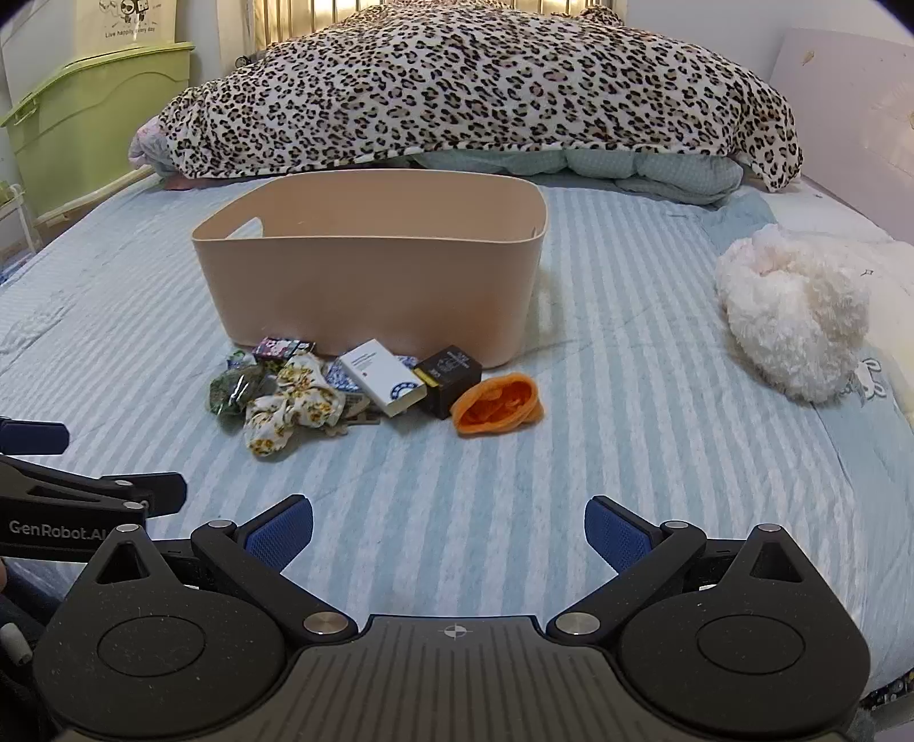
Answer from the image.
Query: In the image, does the floral scrunchie near <292, 406> appear up or down from the tan plastic bin near <372, 286>?
Result: down
Query: Moving the floral scrunchie near <292, 406> toward the black box near <449, 377>: is that a move to the left or to the right in this view?
Result: right
Query: The white fluffy toy near <794, 314> is the target. Which way does the floral scrunchie near <292, 406> have to move in the image to reach it, right or left?
Result: right
Query: With the white box near <383, 384> as the reference, is the white fluffy toy near <794, 314> to its left or right in the image?
Result: right
Query: Pretend the robot grabs the cartoon-print box near <283, 347> and brings it to the orange pouch near <497, 403>. Does the gripper carry it left or right in the frame?
Result: right
Query: Relative to where the tan plastic bin near <372, 286> is in the frame, is the orange pouch near <497, 403> up or down?
Result: down
Query: When the black box near <449, 377> is moved to the green herb bag near <235, 391>, does it go right or left in the photo?
Result: left
